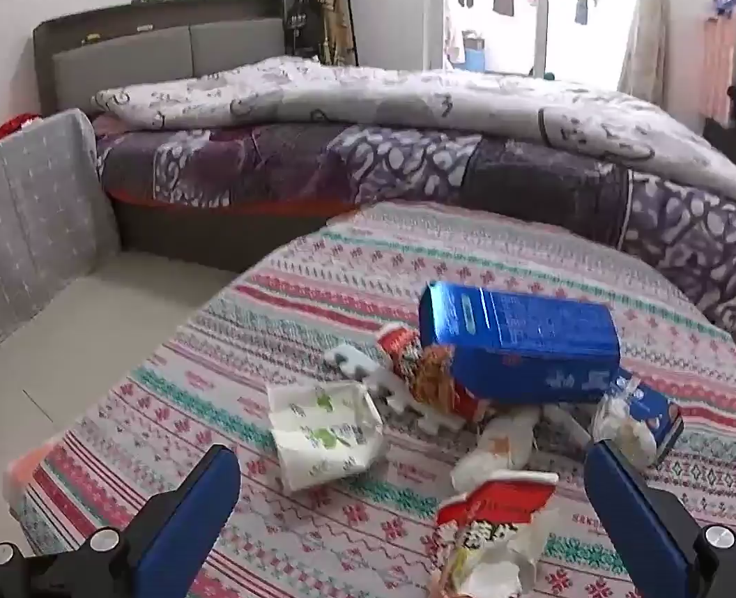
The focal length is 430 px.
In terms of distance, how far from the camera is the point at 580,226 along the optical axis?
599 millimetres

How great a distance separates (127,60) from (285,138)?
1214 millimetres

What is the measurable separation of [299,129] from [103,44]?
1.22 m

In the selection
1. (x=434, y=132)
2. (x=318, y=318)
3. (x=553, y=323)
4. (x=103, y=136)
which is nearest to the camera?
(x=553, y=323)

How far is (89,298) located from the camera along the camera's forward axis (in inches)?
41.90

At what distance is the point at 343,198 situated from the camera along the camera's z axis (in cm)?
77.4

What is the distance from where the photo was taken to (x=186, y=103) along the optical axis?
117.1cm

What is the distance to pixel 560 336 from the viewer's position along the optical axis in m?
0.28

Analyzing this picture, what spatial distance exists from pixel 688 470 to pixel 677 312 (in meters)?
0.24

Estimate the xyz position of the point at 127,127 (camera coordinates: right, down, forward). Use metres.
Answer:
(-0.820, -0.585, 1.200)

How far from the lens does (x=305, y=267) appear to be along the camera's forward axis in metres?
0.54

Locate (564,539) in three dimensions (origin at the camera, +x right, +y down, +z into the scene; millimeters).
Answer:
(127, 158, 229)

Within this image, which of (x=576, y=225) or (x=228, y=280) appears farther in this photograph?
(x=228, y=280)

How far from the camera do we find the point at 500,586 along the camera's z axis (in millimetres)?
173

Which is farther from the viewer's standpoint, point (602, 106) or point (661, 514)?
point (602, 106)

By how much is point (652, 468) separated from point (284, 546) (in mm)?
280

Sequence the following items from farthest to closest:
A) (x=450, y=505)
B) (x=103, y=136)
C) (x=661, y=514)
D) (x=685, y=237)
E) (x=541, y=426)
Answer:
(x=103, y=136), (x=685, y=237), (x=541, y=426), (x=450, y=505), (x=661, y=514)

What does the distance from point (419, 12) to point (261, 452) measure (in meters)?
2.85

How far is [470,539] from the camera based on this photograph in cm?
19.3

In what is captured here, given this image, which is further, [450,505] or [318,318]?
[318,318]

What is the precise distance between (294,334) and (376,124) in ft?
1.85

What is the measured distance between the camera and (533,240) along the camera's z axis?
567mm

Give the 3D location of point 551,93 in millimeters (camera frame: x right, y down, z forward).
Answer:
(580, -687, 1200)
